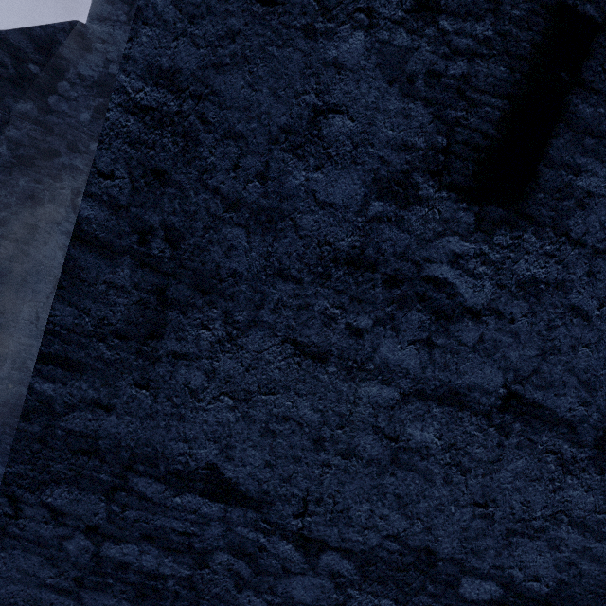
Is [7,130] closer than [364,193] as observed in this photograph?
No

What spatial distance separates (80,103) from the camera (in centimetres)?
368

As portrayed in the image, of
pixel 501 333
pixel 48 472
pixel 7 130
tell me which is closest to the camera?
pixel 501 333

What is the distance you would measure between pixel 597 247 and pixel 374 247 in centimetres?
101

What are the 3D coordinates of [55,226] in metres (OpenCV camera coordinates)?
(-3.16, -0.97, 3.86)

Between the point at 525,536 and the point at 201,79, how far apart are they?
2.68 meters

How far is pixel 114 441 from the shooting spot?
59.2 inches

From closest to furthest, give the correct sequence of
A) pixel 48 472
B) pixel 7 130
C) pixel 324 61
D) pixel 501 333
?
pixel 324 61
pixel 501 333
pixel 48 472
pixel 7 130

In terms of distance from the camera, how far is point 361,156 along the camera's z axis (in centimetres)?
133

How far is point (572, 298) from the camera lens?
4.60 ft

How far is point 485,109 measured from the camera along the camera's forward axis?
1.31 meters

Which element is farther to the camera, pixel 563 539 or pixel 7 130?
pixel 7 130

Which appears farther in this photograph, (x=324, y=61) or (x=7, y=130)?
(x=7, y=130)

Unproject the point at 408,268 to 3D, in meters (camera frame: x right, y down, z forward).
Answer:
(0.48, -0.16, 1.39)

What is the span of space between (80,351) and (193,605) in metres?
1.47

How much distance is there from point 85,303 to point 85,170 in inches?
131

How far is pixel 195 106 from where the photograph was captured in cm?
132

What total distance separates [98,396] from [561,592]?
8.46 ft

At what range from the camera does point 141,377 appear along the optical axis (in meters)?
1.46

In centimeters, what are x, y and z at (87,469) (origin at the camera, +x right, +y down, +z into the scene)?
(-108, 84, 152)

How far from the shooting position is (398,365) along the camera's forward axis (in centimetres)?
145

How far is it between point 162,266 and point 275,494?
1253 millimetres

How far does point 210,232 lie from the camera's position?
1380mm
